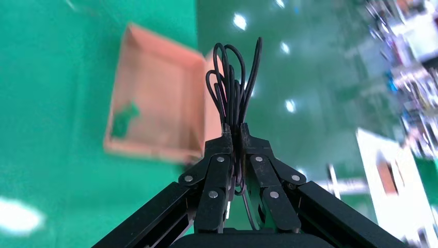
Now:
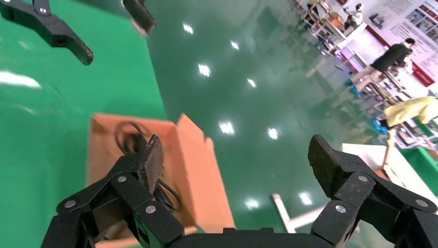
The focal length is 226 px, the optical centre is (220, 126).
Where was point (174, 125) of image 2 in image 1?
[203, 59]
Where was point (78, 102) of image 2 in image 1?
[117, 9]
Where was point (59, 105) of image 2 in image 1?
[98, 6]
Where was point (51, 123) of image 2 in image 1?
[88, 21]
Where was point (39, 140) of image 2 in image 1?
[75, 34]
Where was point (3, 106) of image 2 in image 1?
out of view
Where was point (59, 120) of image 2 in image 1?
[96, 21]
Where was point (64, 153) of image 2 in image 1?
[96, 54]
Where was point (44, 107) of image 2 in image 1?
[84, 3]
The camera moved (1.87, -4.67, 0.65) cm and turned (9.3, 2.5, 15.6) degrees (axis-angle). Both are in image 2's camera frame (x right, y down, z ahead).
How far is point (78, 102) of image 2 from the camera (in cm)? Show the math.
Match in image 1: (117, 9)
Lens distortion: small
Corrected for the turn = (117, 9) rotated by (-9.3, -2.5, -15.6) degrees = (89, 81)
Shift in y = 81 - 102 = -21 px
Pixels from centre = 81 - 126 = -45 px
Depth = (focal length * move down - pixels from centre * move ahead) / shift = (226 * (-4.67) - (-45) * 0.65) / (-21) = (-1055.42 - (-29.25)) / (-21) = -1026.17 / (-21) = 48.9 cm
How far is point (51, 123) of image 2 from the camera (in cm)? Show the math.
Match in image 1: (88, 21)
Lens distortion: small
Corrected for the turn = (88, 21) rotated by (-9.3, -2.5, -15.6) degrees = (63, 99)
Shift in y = 99 - 123 = -24 px
Pixels from centre = 99 - 126 = -27 px
Depth = (focal length * move down - pixels from centre * move ahead) / shift = (226 * (-4.67) - (-27) * 0.65) / (-24) = (-1055.42 - (-17.55)) / (-24) = -1037.87 / (-24) = 43.2 cm
